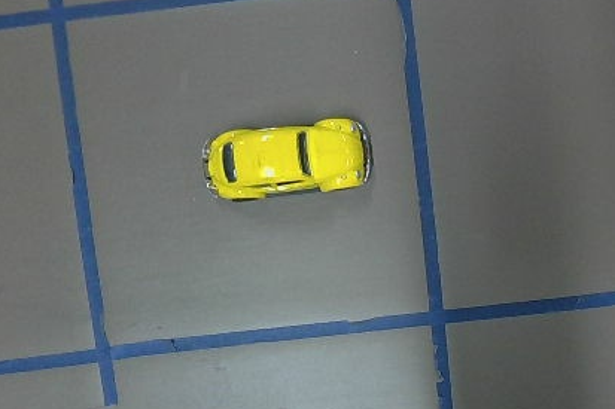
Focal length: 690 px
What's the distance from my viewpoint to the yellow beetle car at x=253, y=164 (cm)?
45.7
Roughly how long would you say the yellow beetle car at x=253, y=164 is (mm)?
114
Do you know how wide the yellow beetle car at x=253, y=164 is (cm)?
4.4
